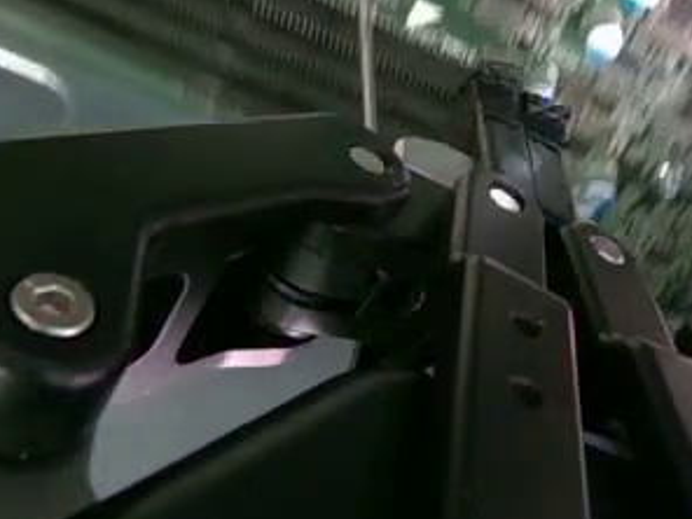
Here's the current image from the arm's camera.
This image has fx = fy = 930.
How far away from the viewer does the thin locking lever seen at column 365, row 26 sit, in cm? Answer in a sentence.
The estimated depth of the thin locking lever seen at column 365, row 26 from the camera is 20.7cm.

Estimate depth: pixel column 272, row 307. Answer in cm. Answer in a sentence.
From where the picture was taken, pixel column 272, row 307 is about 11.1cm away.

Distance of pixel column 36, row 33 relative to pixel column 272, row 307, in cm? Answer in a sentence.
Measured in 3D, the distance from pixel column 272, row 307 to pixel column 36, row 33 is 14.4cm.

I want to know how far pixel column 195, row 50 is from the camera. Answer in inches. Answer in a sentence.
The range from the camera to pixel column 195, row 50 is 8.7in.

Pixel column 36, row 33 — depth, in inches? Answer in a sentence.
Relative to the camera, pixel column 36, row 33 sits at a depth of 8.8in.

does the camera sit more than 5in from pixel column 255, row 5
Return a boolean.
True

